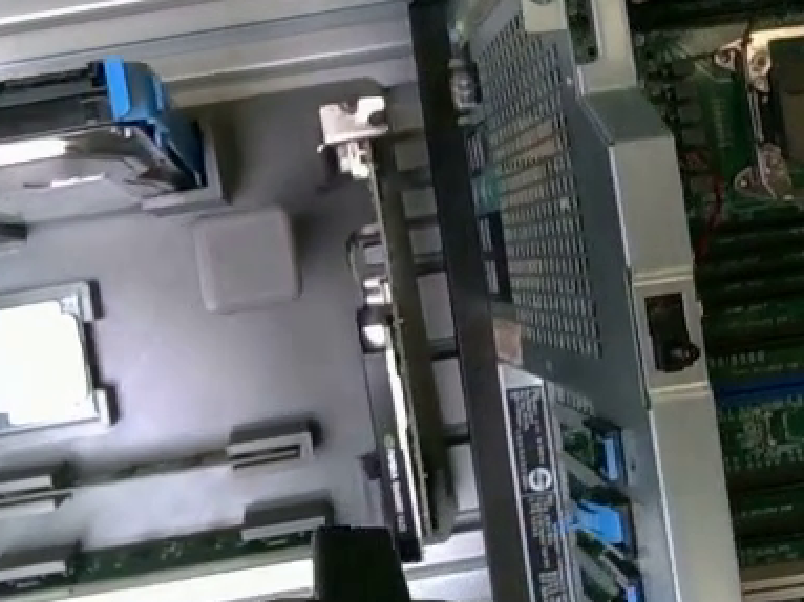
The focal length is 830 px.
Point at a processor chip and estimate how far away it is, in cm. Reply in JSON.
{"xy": [40, 361], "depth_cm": 35.7}
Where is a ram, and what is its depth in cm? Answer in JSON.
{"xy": [164, 554], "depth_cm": 36.0}
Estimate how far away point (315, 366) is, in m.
0.37
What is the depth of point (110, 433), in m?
0.37
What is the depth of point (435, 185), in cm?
36.8
